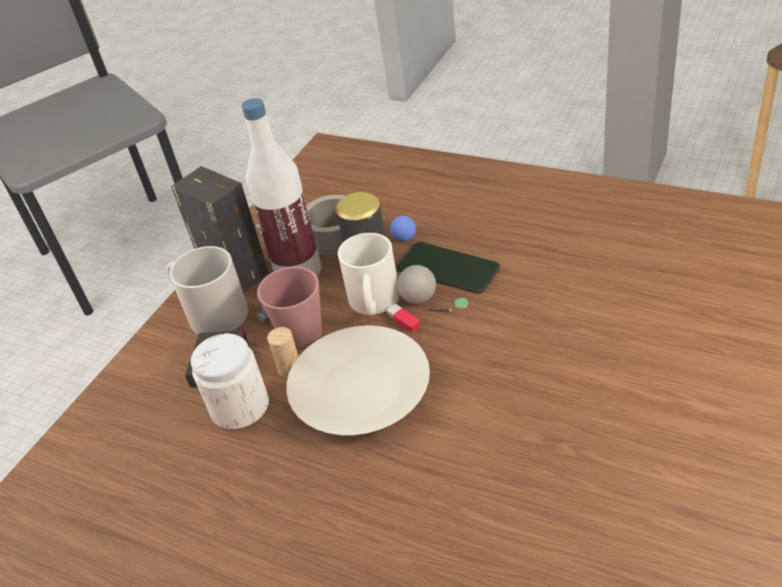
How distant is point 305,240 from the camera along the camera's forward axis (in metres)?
1.285

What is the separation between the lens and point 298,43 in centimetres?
354.9

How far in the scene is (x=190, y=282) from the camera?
1288 millimetres

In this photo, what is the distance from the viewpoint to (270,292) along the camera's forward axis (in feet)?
3.984

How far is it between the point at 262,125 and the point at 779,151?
77.27 inches

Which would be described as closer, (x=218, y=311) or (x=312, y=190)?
(x=218, y=311)

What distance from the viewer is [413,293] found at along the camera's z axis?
4.018 ft

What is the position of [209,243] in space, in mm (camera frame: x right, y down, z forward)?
(-275, -76, 1289)

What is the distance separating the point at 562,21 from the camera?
338.0cm

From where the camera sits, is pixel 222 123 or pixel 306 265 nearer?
pixel 306 265

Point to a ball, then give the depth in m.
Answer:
[416, 284], 1.221 m

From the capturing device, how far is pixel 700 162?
8.472 ft

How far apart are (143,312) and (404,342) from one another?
143.1 centimetres

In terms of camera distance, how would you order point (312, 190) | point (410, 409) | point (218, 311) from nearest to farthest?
point (410, 409)
point (218, 311)
point (312, 190)

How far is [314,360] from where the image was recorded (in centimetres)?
118.1

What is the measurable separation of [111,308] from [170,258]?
243 mm

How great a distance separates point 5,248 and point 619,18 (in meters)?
1.992

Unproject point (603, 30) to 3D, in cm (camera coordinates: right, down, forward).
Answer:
(82.0, -101.5, 328.0)

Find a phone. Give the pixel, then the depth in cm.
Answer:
(452, 267), 129.8 cm
